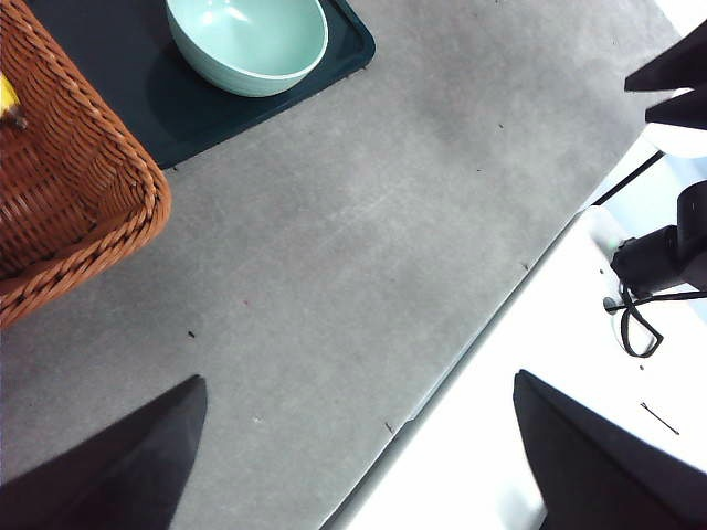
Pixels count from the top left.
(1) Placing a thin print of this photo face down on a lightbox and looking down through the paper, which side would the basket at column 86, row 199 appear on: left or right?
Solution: right
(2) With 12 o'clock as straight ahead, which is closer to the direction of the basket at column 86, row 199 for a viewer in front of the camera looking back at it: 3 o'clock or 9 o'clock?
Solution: 3 o'clock
